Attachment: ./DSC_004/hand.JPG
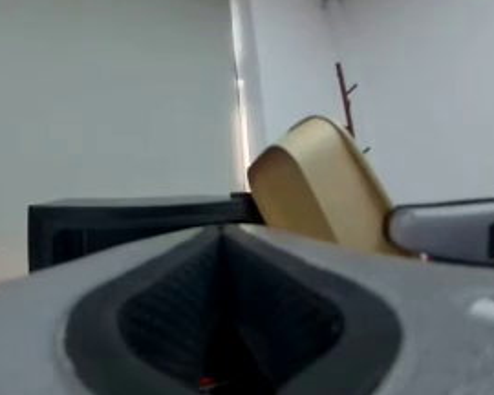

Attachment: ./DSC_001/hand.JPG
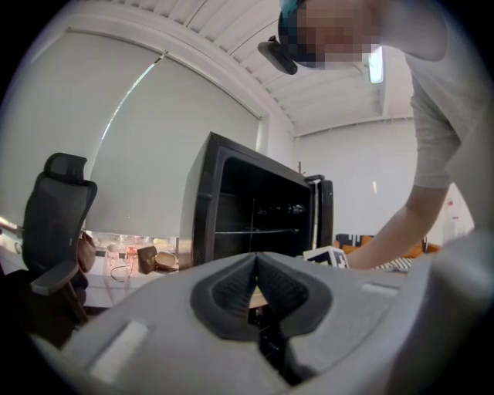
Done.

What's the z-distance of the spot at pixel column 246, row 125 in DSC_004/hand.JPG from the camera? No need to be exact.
6 ft, roughly.
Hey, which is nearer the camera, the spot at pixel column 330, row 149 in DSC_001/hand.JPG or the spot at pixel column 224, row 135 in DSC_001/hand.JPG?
The spot at pixel column 224, row 135 in DSC_001/hand.JPG is nearer the lens.
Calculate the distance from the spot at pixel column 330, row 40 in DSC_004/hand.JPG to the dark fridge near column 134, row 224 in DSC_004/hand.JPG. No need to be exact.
Straight line: 8 ft.
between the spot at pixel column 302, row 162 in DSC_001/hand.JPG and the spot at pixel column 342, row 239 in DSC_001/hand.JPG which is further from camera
The spot at pixel column 302, row 162 in DSC_001/hand.JPG.
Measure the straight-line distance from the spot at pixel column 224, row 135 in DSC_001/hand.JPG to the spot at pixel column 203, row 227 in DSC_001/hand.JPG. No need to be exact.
Approximately 5 ft.
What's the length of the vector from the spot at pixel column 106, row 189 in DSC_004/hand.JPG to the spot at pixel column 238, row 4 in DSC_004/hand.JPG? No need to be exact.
About 5 ft apart.
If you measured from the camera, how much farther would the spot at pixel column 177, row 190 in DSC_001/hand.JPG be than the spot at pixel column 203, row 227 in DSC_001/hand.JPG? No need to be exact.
Depth difference is 3 ft.
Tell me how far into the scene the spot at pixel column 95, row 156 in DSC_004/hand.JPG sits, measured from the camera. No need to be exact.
4 ft from the camera.
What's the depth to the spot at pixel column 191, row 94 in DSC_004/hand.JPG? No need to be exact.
Roughly 5 ft from the viewpoint.
